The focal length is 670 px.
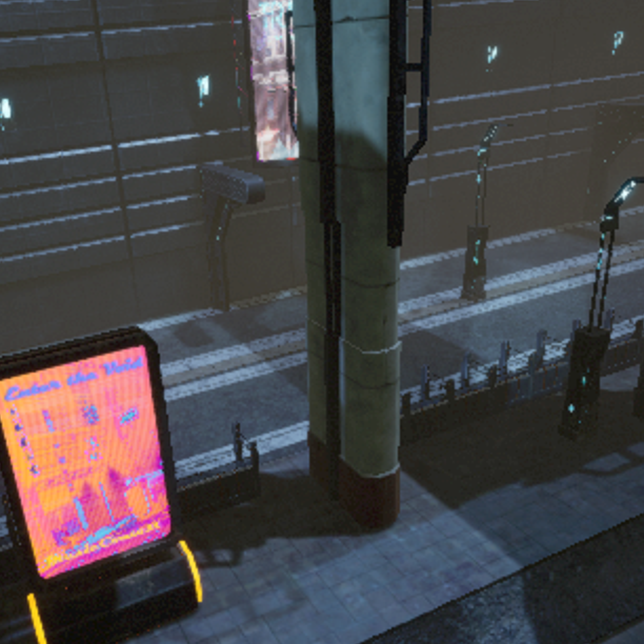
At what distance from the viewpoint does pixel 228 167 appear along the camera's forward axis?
2098cm

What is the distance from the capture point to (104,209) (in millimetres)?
20571

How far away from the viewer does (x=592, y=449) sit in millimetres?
15132

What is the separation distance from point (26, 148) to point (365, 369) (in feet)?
43.9

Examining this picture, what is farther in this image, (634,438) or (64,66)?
(64,66)

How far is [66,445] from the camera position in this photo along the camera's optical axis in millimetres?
15351

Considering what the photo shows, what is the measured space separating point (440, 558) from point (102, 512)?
21.5 ft

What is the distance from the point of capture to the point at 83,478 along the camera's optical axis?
14105 mm

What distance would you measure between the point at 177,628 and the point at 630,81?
96.6ft

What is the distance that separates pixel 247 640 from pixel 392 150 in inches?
302

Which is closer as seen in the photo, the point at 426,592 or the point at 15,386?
the point at 426,592

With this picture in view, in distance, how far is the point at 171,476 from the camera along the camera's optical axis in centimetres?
995

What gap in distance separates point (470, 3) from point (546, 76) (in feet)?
16.6

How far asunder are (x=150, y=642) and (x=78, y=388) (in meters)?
9.52

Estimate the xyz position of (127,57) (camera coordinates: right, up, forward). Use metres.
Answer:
(-5.83, 7.77, 19.50)

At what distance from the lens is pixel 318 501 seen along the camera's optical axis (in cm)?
1341

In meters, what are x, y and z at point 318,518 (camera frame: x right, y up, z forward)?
(-0.13, -3.80, 12.93)

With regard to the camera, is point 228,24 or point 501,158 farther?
point 501,158

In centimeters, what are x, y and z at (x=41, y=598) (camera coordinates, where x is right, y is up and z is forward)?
(-433, -426, 969)

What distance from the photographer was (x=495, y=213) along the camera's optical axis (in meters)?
29.6

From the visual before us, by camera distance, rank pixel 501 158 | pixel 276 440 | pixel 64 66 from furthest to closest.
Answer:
pixel 501 158 → pixel 64 66 → pixel 276 440

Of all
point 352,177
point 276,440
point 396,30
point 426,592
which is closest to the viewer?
point 396,30

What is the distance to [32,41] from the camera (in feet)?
59.0
